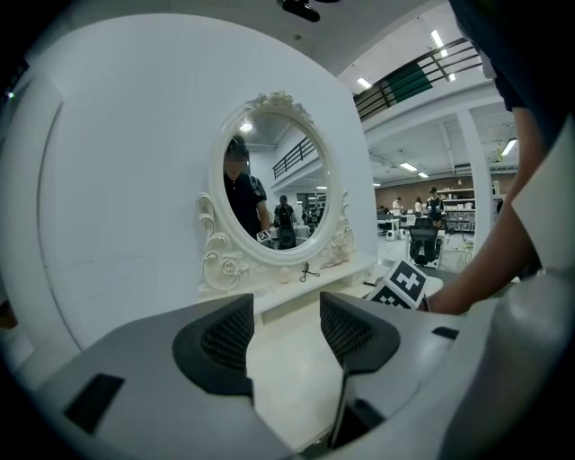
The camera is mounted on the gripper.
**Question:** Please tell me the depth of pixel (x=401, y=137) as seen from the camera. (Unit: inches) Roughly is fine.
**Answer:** 89 inches

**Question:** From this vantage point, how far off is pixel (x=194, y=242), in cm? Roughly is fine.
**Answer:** 38 centimeters

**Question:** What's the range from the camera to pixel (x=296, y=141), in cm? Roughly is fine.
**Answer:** 55 centimeters

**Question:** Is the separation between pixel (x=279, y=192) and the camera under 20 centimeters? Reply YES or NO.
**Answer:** NO

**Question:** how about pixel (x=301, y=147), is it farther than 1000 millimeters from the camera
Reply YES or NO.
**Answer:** NO

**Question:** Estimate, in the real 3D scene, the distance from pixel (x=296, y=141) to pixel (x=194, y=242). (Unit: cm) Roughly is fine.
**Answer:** 57 centimeters

